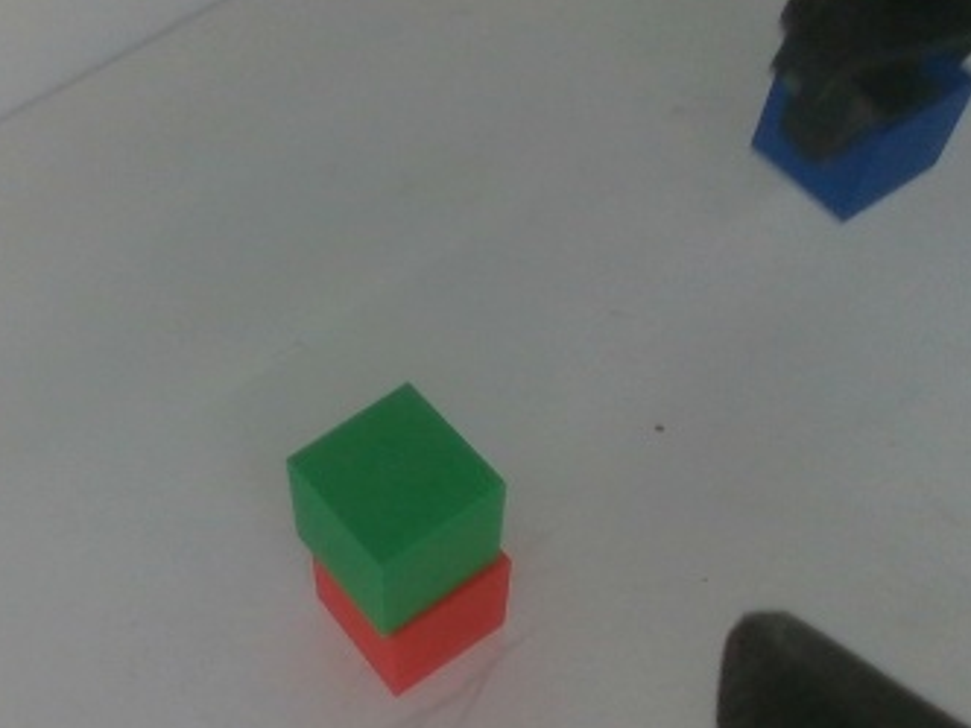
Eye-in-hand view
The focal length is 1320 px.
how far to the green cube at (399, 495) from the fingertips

28.9 cm

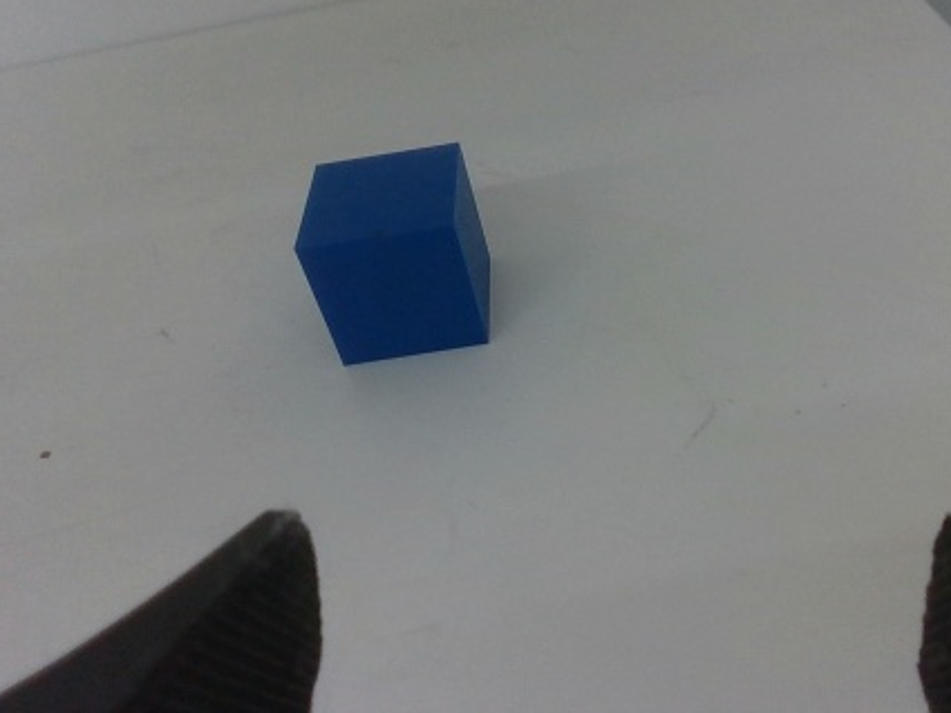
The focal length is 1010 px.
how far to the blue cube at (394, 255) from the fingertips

21.1 cm

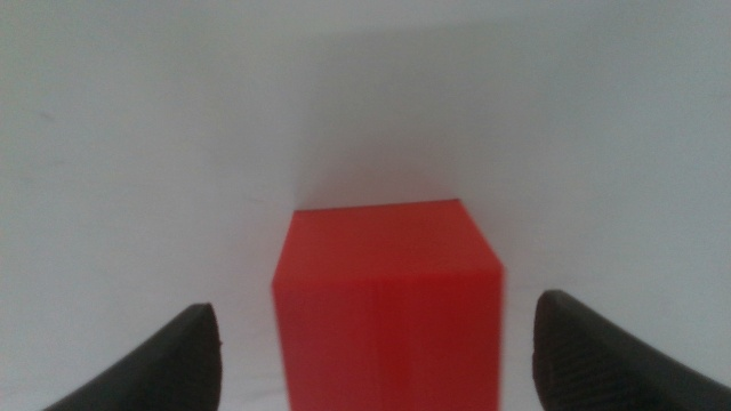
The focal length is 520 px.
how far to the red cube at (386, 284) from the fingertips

1.2 cm

